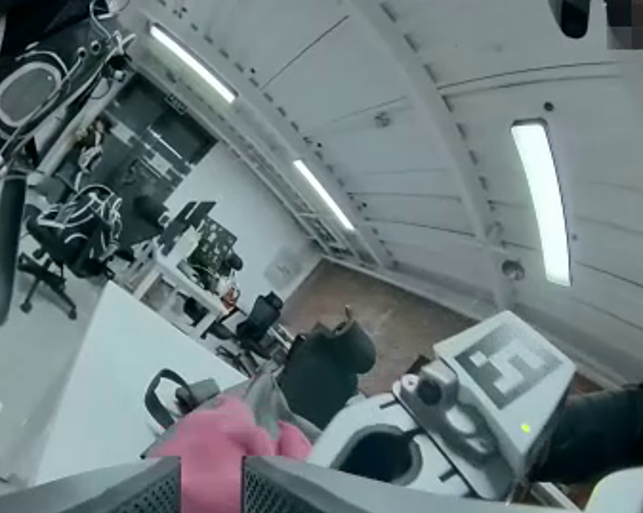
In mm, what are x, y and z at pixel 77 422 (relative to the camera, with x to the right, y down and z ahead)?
(-209, 145, 164)

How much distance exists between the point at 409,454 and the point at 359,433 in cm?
3.5

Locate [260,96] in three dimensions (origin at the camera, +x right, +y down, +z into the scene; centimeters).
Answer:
(-64.1, -205.0, 354.0)

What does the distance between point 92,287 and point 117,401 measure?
8.707 feet

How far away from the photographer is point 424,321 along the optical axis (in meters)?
4.005

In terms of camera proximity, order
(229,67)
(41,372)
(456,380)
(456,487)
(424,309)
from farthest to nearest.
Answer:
(424,309)
(229,67)
(41,372)
(456,380)
(456,487)

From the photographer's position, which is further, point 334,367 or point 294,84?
point 294,84

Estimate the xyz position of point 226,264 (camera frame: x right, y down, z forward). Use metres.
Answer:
(-1.023, 0.063, 3.067)

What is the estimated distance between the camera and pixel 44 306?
127.7 cm

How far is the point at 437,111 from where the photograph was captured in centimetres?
218.3

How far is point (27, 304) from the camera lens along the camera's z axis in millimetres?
1077

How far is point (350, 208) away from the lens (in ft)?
14.758

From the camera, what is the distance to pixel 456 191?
2.925 meters

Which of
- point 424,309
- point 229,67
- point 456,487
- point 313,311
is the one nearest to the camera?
point 456,487

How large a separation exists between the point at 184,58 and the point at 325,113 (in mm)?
1656

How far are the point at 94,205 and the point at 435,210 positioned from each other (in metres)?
3.255

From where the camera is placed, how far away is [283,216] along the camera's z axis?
5598 mm

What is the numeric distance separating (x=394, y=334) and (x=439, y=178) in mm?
2141

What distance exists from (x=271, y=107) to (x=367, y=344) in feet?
11.232

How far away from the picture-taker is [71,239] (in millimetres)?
1251

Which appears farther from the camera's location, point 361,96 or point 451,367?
point 361,96

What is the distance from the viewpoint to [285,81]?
3124 mm

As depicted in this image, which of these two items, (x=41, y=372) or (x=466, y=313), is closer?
(x=41, y=372)
